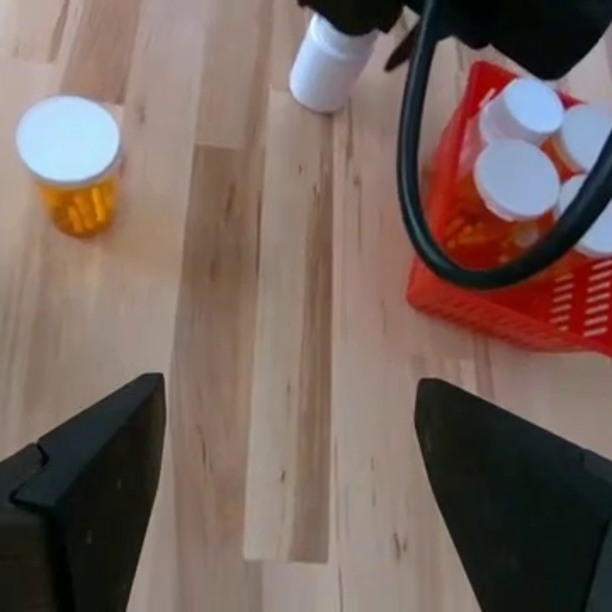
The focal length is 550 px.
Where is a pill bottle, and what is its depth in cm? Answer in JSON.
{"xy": [68, 130], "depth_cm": 24.7}
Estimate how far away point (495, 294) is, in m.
0.335
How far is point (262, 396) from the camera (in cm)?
29.3
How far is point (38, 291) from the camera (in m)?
0.289
